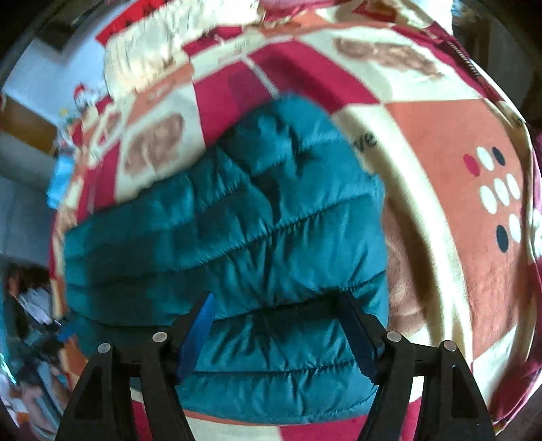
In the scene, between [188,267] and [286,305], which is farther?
[188,267]

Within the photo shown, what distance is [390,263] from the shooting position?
179 mm

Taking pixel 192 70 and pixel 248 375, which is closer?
pixel 248 375

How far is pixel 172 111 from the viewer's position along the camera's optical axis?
0.35 metres

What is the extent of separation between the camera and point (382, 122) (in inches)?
7.98

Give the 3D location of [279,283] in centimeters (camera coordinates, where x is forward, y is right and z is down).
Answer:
(12.5, 0.4, 2.6)

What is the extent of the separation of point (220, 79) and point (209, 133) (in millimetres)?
170

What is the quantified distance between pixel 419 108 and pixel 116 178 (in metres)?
0.60

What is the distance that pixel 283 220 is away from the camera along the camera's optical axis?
13.2 centimetres

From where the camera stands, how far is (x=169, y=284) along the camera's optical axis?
155 millimetres

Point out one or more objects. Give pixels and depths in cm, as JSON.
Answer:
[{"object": "blanket", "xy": [439, 153], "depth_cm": 18.0}, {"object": "jacket", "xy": [236, 237], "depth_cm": 14.2}]

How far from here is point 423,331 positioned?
152 millimetres

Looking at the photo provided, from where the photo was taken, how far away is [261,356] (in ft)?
0.40

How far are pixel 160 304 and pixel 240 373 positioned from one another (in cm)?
8.5

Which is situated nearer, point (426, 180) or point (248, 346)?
point (248, 346)

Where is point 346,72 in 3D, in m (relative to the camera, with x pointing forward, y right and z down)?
(0.235, 0.115, -0.266)

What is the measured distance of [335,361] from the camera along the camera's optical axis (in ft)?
0.36

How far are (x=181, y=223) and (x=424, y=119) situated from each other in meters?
0.33
